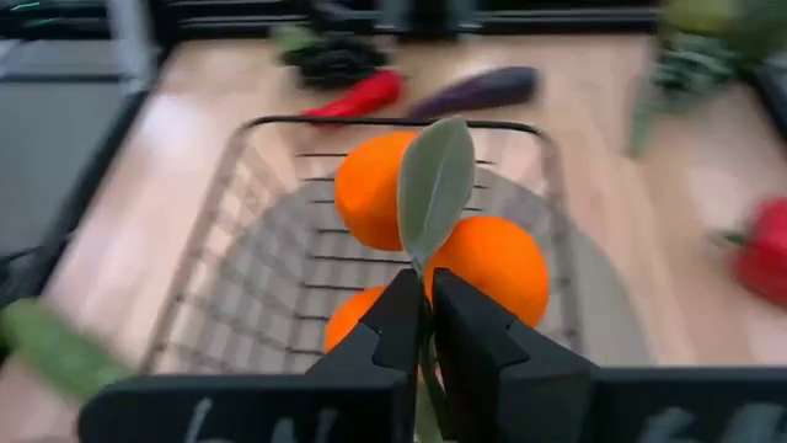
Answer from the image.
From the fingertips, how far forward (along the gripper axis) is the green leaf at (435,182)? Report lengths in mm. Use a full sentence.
Ignoring sideways offset, the green leaf at (435,182) is ahead of the fingertips along the approach axis by 7 millimetres.
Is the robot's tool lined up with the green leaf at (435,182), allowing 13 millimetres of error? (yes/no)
No.
